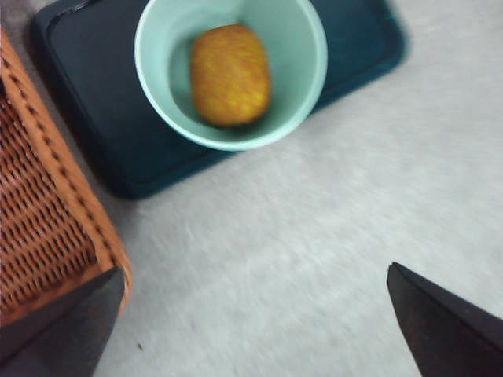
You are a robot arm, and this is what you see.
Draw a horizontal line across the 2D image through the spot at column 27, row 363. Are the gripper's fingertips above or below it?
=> Above
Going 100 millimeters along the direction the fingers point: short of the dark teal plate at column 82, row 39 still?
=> Yes
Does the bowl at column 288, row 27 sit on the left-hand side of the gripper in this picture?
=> No
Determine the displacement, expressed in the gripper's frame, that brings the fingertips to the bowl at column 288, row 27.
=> 22 millimeters to the right, 90 millimeters up, 182 millimeters forward
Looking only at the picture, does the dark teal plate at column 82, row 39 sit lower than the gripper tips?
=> No
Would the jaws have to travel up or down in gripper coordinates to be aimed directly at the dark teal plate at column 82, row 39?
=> Up
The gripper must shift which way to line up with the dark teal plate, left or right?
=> Left
